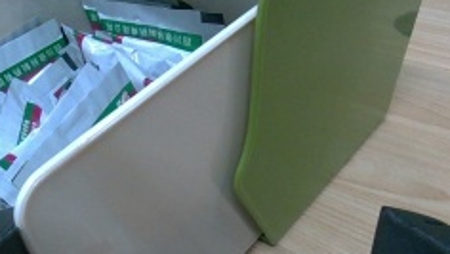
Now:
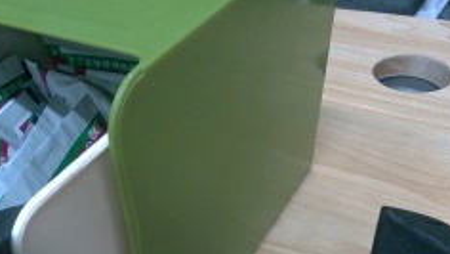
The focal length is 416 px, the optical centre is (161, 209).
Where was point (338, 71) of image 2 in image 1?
[417, 33]
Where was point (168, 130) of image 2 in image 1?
[297, 18]
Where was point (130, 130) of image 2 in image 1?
[275, 4]
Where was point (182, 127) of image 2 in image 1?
[306, 19]
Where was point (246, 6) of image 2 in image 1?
out of view
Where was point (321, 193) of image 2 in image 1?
[394, 140]
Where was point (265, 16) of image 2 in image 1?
out of view
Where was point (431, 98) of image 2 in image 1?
out of view
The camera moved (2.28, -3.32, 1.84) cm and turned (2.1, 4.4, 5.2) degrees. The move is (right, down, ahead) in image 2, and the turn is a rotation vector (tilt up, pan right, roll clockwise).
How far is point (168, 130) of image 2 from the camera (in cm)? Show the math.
In image 1: (297, 18)
Lens distortion: small
Corrected for the turn = (297, 18) rotated by (-2.1, -4.4, -5.2) degrees = (244, 30)
Shift in y = 30 - 130 = -100 px
Pixels from centre = 30 - 209 = -179 px
Depth = (focal length * move down - pixels from centre * move ahead) / shift = (416 * (-3.32) - (-179) * 1.84) / (-100) = (-1381.12 - (-329.36)) / (-100) = -1051.76 / (-100) = 10.5 cm
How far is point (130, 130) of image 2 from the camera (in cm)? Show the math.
In image 1: (275, 4)
Lens distortion: small
Corrected for the turn = (275, 4) rotated by (-2.1, -4.4, -5.2) degrees = (222, 18)
Shift in y = 18 - 130 = -112 px
Pixels from centre = 18 - 209 = -191 px
Depth = (focal length * move down - pixels from centre * move ahead) / shift = (416 * (-3.32) - (-191) * 1.84) / (-112) = (-1381.12 - (-351.44)) / (-112) = -1029.68 / (-112) = 9.2 cm
